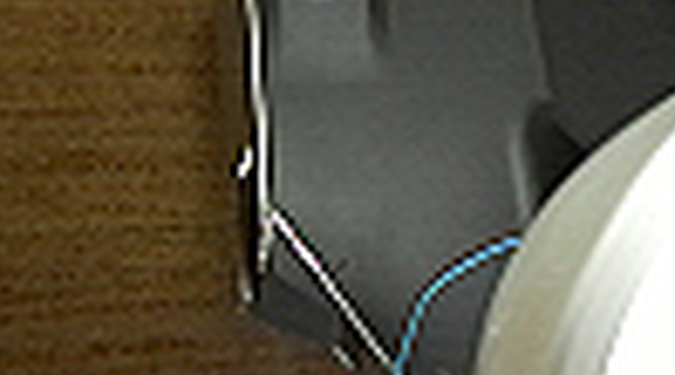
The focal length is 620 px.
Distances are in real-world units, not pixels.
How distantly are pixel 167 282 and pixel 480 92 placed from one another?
1.340ft

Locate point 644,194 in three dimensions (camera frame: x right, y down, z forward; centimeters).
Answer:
(6.2, 0.1, 12.3)

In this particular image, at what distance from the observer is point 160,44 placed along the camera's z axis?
69.2 cm

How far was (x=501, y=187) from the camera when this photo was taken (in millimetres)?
446

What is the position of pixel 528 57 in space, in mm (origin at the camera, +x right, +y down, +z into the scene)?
(149, -101, 470)

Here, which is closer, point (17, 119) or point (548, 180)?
point (548, 180)

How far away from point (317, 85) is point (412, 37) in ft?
0.28

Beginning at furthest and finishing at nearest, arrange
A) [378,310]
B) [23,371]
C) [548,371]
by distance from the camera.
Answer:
[23,371] > [378,310] > [548,371]

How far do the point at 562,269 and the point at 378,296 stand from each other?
0.29 m

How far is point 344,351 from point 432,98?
0.629 ft

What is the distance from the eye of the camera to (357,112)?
1.455ft

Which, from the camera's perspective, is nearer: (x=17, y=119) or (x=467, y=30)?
(x=467, y=30)

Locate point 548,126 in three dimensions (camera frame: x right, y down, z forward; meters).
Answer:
(0.159, -0.046, 0.456)

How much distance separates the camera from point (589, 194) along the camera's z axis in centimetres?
13.9

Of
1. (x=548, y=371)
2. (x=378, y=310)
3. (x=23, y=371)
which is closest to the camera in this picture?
(x=548, y=371)

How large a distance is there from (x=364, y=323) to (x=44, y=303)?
0.41m

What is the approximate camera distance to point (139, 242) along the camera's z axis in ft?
2.25

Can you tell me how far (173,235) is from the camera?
0.69 meters

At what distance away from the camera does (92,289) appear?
2.230 feet

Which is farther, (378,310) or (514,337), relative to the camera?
(378,310)

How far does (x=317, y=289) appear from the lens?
0.42 metres

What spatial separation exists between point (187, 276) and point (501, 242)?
14.93 inches

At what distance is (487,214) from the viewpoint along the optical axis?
0.44m
